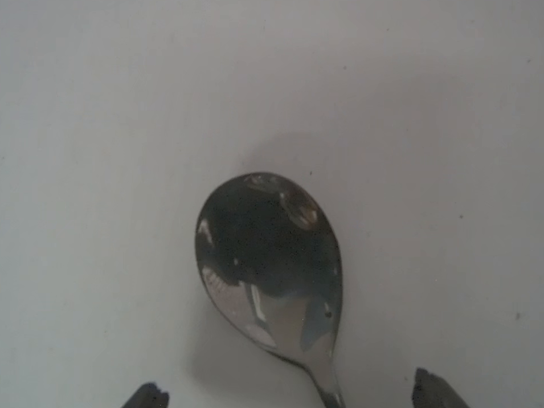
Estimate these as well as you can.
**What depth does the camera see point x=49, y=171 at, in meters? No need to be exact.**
0.11

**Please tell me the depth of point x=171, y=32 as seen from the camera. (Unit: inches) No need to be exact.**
5

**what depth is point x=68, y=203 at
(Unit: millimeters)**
114

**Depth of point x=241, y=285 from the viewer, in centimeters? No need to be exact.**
10

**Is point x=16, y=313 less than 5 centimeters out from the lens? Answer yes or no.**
No.

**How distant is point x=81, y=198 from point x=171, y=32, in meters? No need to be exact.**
0.06

